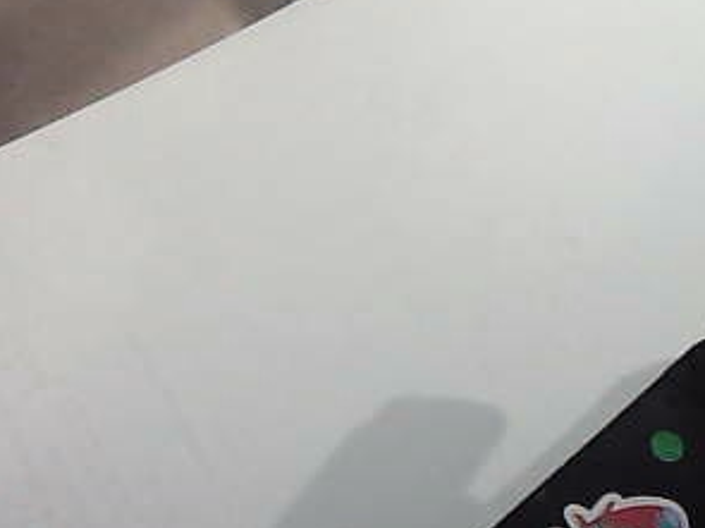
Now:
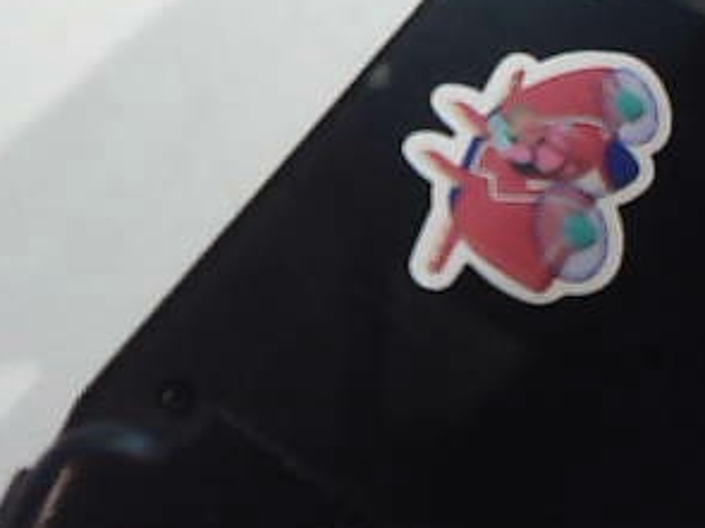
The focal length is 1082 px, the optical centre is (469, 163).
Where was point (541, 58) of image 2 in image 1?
[624, 496]
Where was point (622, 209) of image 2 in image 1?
out of view
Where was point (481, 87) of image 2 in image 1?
[590, 507]
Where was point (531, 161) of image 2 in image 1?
out of view
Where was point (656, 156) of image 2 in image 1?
out of view
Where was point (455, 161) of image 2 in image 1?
out of view
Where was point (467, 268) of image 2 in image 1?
out of view
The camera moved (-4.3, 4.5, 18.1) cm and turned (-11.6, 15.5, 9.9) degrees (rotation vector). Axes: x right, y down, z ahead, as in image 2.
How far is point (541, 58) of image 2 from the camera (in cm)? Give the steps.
Match in image 1: (624, 496)
Lens distortion: small
Corrected for the turn = (624, 496) rotated by (11.6, -15.5, -9.9) degrees = (364, 261)
Shift in y = 261 - 58 = 203 px
Pixels from centre = 261 - 163 = 98 px
Depth = (focal length · move down - pixels from centre · move ahead) / shift = (1082 · 4.5 - 98 · 18.1) / 203 = (4869 - 1773.8) / 203 = 3095.2 / 203 = 15.2 cm
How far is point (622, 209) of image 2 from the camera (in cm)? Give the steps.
Match in image 1: out of view, so can't triangulate
Estimated depth ≈ 14.9 cm
